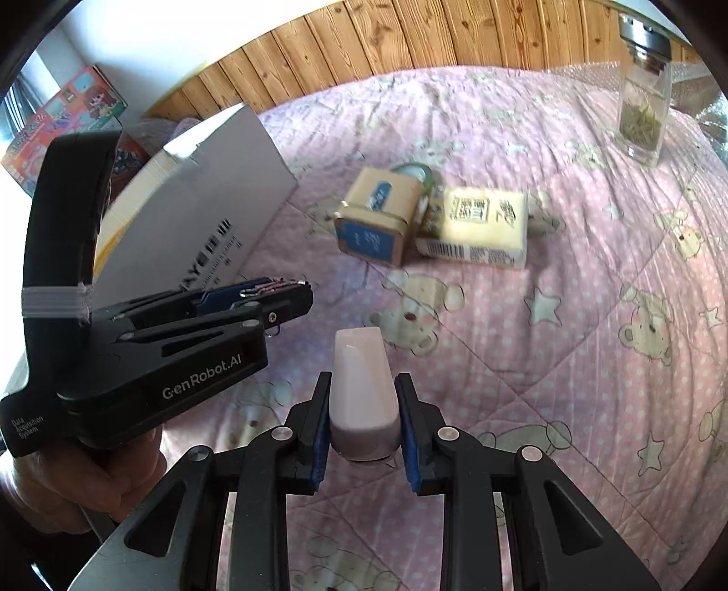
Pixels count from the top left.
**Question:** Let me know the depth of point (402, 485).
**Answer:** 12.9 centimeters

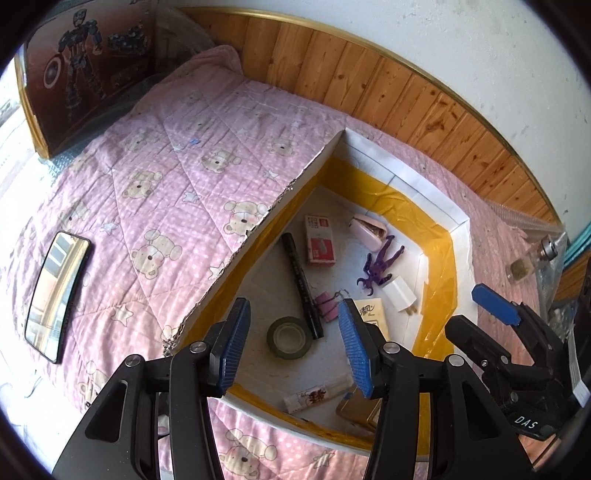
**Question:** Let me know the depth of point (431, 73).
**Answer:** 37.5 centimeters

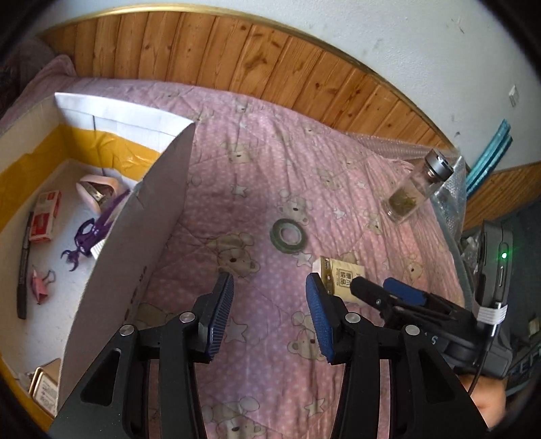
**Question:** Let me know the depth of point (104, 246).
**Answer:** 7.5 centimeters

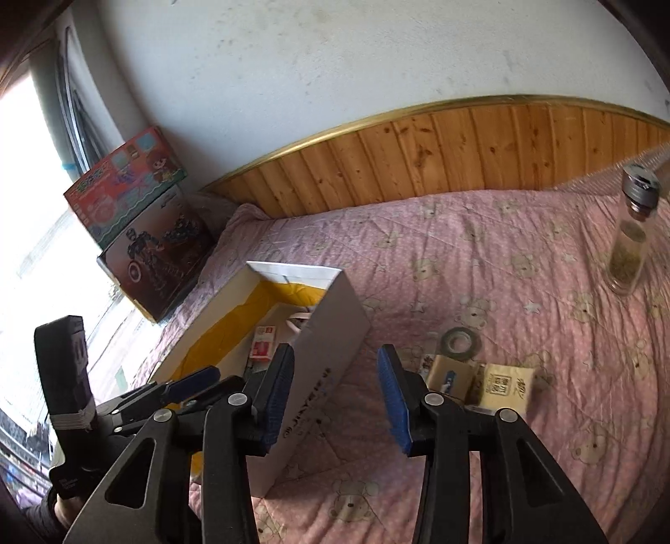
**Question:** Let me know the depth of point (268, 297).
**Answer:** 49.4 centimeters

